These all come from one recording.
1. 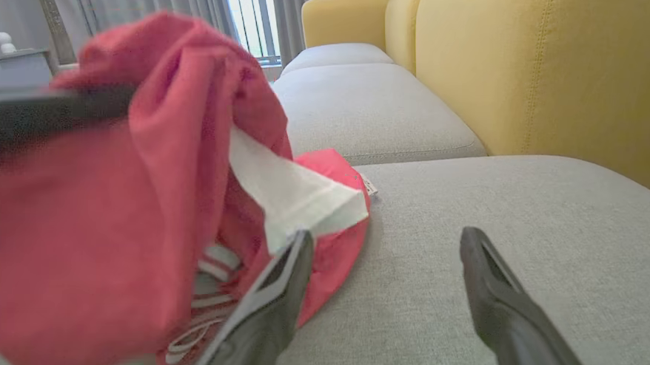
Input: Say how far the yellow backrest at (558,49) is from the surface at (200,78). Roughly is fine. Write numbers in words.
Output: fifty-six centimetres
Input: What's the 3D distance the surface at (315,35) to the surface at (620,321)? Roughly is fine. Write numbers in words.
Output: two hundred eighty-three centimetres
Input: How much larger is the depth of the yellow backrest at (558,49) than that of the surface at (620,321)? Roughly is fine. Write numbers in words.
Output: thirty-two centimetres
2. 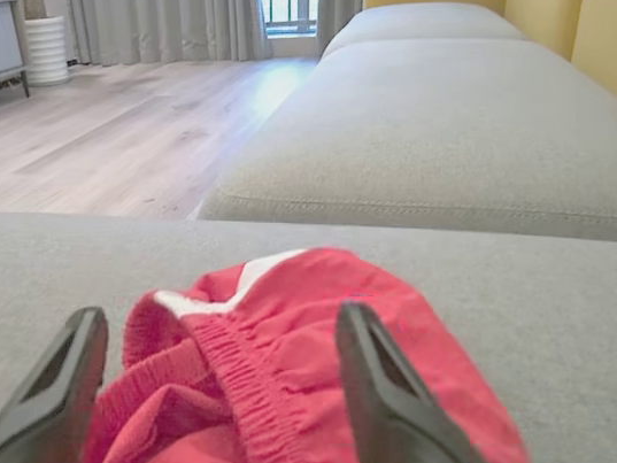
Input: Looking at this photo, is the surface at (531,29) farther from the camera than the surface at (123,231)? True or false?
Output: true
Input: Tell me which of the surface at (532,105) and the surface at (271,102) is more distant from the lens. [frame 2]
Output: the surface at (271,102)
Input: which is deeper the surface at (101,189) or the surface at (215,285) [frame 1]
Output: the surface at (215,285)
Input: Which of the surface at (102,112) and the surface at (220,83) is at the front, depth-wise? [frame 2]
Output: the surface at (102,112)
